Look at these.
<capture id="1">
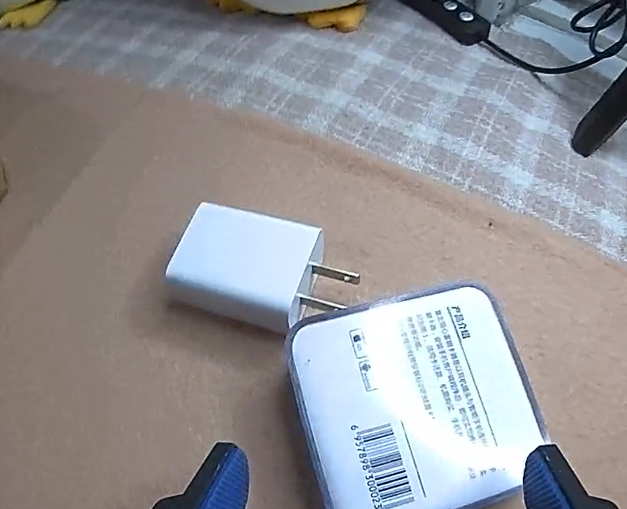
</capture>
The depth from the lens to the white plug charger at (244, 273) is 15.7 cm.
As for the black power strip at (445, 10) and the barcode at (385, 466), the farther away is the black power strip.
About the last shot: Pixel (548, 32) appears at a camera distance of 26.5 cm.
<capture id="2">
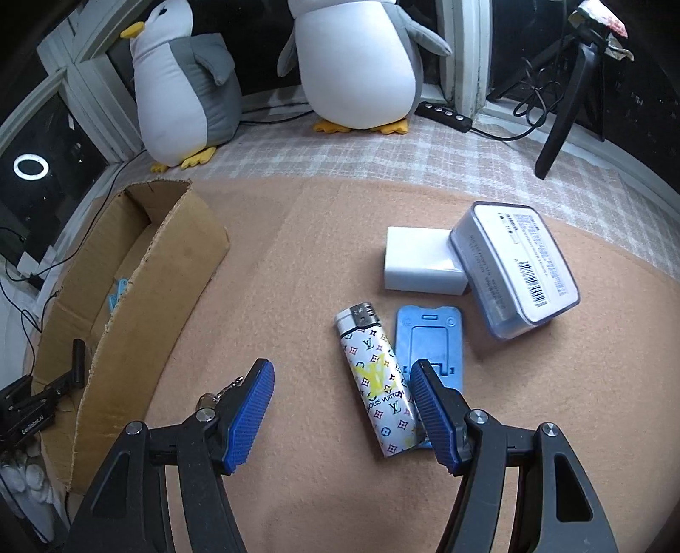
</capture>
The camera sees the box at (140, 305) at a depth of 12.3 cm.
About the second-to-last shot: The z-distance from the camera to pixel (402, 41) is 26.0 cm.
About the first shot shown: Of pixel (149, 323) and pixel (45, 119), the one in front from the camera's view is pixel (149, 323).
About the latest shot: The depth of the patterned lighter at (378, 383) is 11.8 cm.
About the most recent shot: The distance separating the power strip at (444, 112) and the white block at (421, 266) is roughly 22.6 cm.
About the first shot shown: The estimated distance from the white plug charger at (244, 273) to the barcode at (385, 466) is 7.5 cm.
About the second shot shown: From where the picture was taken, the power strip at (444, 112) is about 22.7 cm away.
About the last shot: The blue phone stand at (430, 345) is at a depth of 13.2 cm.
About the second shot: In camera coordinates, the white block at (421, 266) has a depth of 13.4 cm.
